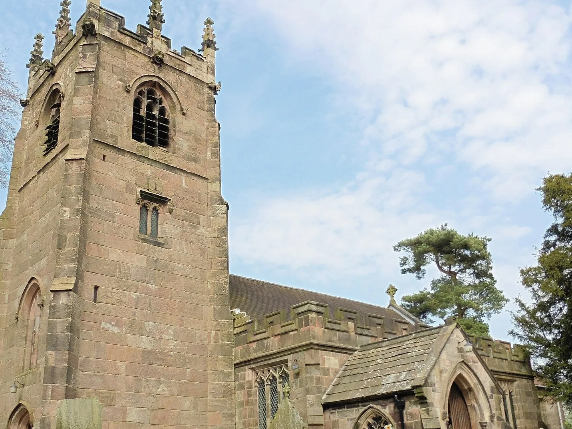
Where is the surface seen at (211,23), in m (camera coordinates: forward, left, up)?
(22.27, 2.73, 6.95)

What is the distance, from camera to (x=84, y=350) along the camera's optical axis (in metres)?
14.3

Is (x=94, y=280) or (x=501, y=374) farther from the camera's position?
(x=501, y=374)

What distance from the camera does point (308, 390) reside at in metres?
15.3

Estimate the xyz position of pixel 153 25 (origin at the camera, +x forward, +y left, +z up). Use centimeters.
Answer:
(2008, 441, 625)

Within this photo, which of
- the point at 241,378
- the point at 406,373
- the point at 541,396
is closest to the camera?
the point at 406,373

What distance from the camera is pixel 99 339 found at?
14.7m

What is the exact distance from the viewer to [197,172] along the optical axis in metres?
19.4

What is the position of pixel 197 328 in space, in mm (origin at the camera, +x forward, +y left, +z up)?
(17162, 2549, -3282)

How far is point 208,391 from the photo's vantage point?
54.5 ft

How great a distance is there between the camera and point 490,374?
15.1 m

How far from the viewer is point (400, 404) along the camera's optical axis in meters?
13.6

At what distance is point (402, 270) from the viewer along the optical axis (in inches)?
1515

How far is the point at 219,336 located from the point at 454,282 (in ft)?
74.4

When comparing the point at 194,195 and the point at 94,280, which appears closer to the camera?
the point at 94,280

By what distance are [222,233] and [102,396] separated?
6.32 meters

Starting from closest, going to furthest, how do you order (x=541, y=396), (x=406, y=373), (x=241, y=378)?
(x=406, y=373)
(x=241, y=378)
(x=541, y=396)

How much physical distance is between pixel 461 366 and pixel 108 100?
478 inches

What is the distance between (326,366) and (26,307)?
834 cm

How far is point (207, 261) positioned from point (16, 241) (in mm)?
5853

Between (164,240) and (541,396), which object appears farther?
(541,396)

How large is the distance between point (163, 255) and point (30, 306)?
3900mm

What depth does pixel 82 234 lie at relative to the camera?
15232mm
